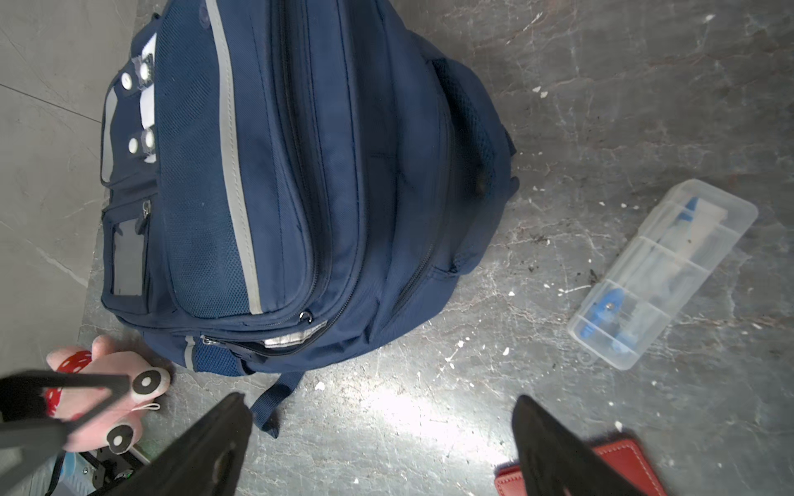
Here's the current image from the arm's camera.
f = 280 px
### Quick one: lateral offset from the jaws to the small pink bear toy, in inches?
left 12.6

### In 3D, how far are the fingertips from the side strap at 266,420, in inches? Just the number.
11.4

### How far ahead along the tool axis is the small pink bear toy from the TCP, in inches? Just the number.
5.9

